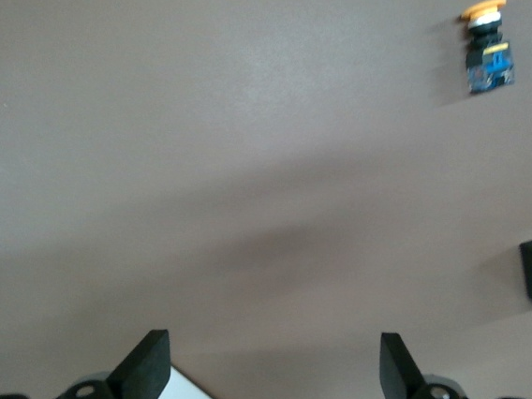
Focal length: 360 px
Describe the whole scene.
A mostly empty greyish-beige surface fills the view, with soft shadows across it. Two black gripper fingers come in from the bottom edge, with a bit of something white beside the left one. A small part with a yellow-orange top and a blue lower section is at the upper right, and part of a dark object shows at the right edge.

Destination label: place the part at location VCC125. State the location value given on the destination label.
VCC125

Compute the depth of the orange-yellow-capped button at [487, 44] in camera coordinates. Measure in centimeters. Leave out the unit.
34.6

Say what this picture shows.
A gripper's dark fingers reach in over a plain greyish-beige surface, with a small yellow-topped, blue-and-black component near the upper right corner.

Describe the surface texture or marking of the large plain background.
Smooth, with soft blurry shadows

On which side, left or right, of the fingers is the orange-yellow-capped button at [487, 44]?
right

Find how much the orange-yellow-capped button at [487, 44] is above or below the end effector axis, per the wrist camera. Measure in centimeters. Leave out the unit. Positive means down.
-19.7

